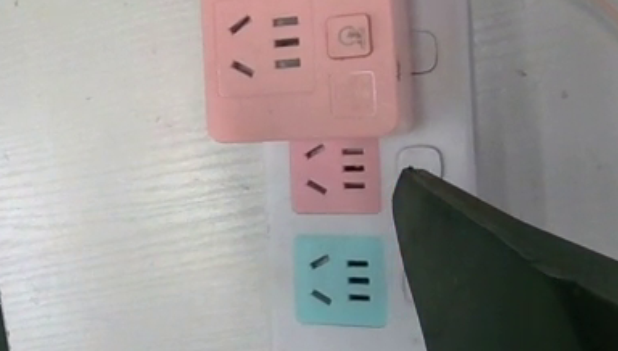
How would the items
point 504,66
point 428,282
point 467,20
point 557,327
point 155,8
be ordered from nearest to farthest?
point 557,327, point 428,282, point 467,20, point 504,66, point 155,8

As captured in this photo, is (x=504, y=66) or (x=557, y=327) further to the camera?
(x=504, y=66)

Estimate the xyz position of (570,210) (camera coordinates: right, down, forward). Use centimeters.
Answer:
(9.5, 1.2, 27.7)

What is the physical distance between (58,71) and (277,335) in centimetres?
16.0

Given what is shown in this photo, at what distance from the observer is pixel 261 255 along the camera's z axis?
0.304m

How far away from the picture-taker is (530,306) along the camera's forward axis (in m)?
0.098

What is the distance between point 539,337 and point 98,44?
26.4cm

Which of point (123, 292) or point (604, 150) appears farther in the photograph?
point (123, 292)

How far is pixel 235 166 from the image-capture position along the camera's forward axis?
0.995ft

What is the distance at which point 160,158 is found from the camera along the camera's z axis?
310 mm

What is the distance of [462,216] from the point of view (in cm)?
12.0

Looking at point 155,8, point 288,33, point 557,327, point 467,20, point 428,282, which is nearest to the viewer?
point 557,327

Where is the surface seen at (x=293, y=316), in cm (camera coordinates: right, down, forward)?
(-0.7, 5.3, 27.3)

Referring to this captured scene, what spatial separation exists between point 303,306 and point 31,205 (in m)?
0.148

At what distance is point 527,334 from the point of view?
0.099 m

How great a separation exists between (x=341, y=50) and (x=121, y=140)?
15.0cm

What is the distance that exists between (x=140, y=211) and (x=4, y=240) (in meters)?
0.078

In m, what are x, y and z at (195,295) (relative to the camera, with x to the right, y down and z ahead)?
(-0.052, 0.053, 0.312)

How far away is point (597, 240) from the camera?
0.276 meters

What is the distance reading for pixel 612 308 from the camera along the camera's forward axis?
0.083 m

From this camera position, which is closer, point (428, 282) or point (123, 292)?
point (428, 282)

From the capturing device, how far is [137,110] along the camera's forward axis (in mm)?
311

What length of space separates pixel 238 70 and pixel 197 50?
100mm
